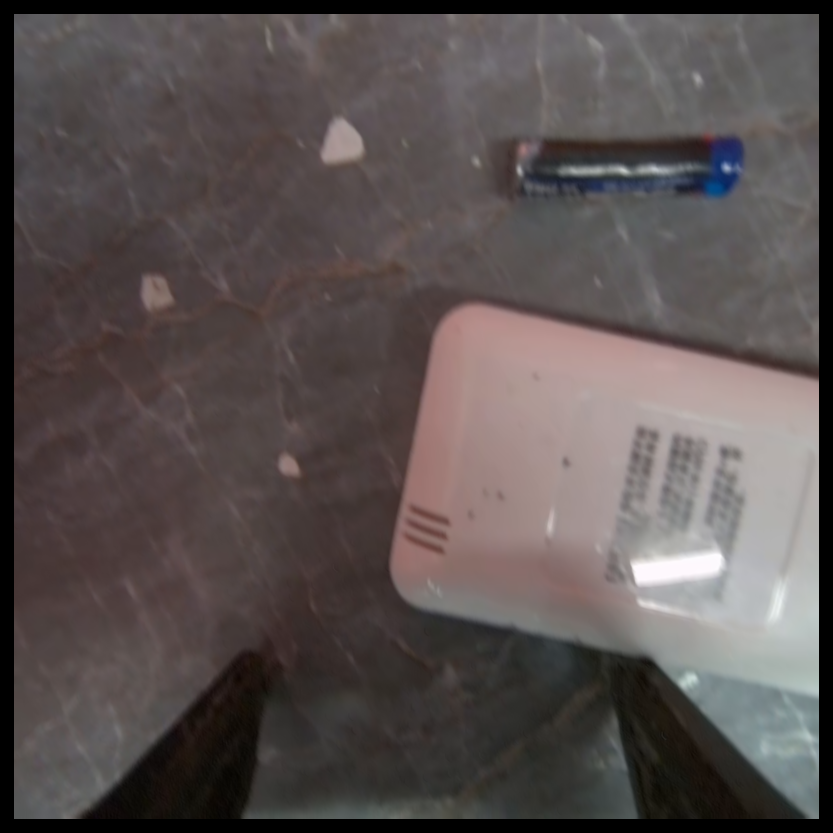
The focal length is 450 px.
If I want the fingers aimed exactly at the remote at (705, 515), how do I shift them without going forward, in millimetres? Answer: 48 to the right, then 37 up
